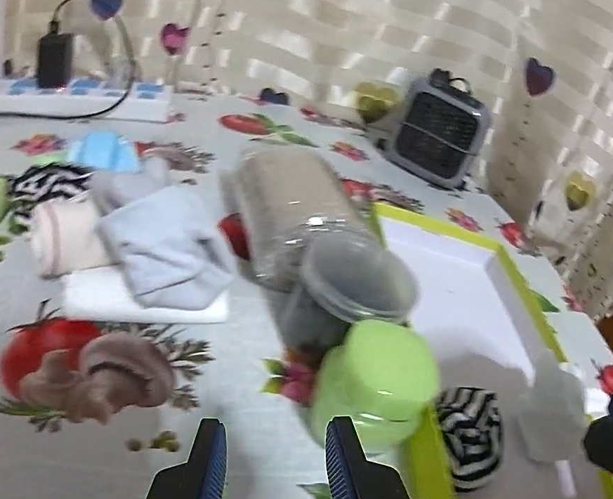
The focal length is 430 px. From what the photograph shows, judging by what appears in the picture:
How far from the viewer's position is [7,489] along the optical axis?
0.137m

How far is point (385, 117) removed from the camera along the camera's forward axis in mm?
673

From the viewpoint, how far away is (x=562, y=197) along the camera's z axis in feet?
2.355

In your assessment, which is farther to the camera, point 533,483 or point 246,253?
point 246,253

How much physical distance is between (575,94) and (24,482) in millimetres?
784

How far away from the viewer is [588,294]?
36.13 inches

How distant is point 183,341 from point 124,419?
6.2cm

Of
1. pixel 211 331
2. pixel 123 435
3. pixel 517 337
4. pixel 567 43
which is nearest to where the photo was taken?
pixel 123 435

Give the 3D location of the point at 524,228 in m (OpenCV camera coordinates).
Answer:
(0.381, -0.049, 0.692)

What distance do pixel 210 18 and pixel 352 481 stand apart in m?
0.593

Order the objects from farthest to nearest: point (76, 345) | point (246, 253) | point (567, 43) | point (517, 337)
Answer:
point (567, 43)
point (517, 337)
point (246, 253)
point (76, 345)

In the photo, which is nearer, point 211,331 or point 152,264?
point 152,264

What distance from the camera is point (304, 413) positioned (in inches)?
8.95

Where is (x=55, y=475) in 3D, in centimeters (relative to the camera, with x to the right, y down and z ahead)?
(-11.5, 9.9, 15.3)

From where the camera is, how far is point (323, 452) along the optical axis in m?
0.210

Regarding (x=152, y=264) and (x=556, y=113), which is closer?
(x=152, y=264)

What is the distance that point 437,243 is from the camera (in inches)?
16.20

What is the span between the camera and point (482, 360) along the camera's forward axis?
310mm

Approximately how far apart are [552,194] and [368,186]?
412 millimetres

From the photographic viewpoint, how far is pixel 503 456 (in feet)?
0.787

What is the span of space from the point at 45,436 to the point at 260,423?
0.113m

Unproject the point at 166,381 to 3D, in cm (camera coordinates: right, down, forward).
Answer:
(-7.5, 6.9, 21.5)

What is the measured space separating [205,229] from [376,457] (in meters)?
0.154
